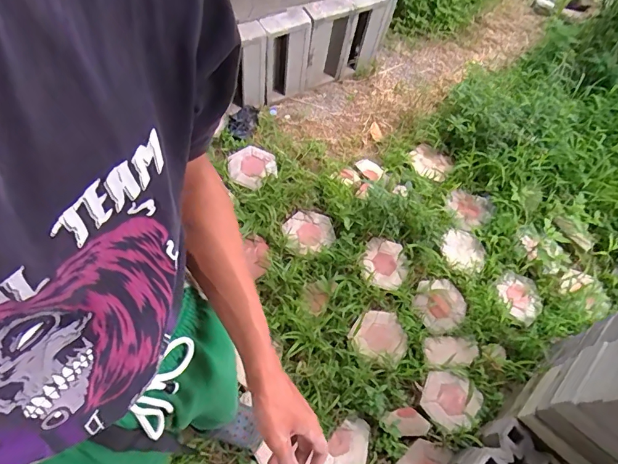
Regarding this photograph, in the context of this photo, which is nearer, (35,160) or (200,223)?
(35,160)

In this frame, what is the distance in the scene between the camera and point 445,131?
1.784 m

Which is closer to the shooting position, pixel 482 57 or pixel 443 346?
pixel 443 346

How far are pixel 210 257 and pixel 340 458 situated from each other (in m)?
1.078

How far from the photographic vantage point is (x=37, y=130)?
19.6 centimetres

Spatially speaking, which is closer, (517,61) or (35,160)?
(35,160)

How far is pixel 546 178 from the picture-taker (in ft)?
5.607

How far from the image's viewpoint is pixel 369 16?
180.9cm

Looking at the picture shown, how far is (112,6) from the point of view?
210mm

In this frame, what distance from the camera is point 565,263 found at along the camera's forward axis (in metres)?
1.609

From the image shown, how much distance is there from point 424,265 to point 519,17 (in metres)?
1.564

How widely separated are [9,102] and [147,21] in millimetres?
86

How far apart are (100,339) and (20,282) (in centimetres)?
13.1

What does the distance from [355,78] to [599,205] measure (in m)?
1.174

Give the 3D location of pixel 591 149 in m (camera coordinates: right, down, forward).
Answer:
(1.109, -0.323, 1.682)

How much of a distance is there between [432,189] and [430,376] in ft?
2.382

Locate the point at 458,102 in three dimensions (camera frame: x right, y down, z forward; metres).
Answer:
(0.615, -0.531, 1.759)

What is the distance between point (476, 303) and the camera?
58.89 inches

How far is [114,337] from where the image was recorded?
0.349m

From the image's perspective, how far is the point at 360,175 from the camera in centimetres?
175.0

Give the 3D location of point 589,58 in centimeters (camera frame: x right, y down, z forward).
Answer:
(124.7, -77.2, 190.4)

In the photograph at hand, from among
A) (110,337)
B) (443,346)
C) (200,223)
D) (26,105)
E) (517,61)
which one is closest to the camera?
(26,105)

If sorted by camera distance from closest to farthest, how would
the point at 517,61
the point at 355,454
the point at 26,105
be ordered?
the point at 26,105 < the point at 355,454 < the point at 517,61
